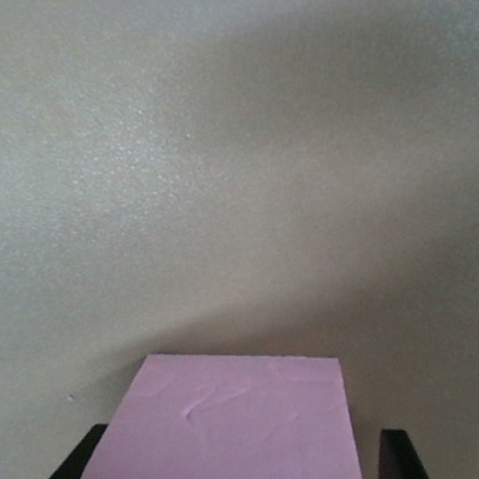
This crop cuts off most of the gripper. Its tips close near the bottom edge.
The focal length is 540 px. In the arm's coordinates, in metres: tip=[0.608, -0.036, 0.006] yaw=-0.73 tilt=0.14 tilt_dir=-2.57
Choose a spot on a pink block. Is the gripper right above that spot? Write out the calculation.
Pink block: at (229, 428)
Going straight down, the gripper lands at: (253, 442)
Offset right in the image: about -0.001 m
Offset up in the image: about 0.028 m
Image right, in the arm's axes = (cos(yaw), sin(yaw)) = (cos(-0.73), sin(-0.73)) = (0.745, -0.667)
Image up, in the arm's axes = (-sin(yaw), cos(yaw)) = (0.667, 0.745)
Move = offset right * image right + offset up * image up = -0.001 * (0.745, -0.667) + 0.028 * (0.667, 0.745) = (0.018, 0.022) m
New position = tip + move = (0.608, -0.036) + (0.018, 0.022) = (0.626, -0.014) m
Distance to move = sqrt(0.018^2 + 0.022^2) = 0.028 m
Lined up (within 0.02 m)? 0.028 >= 0.02, so no
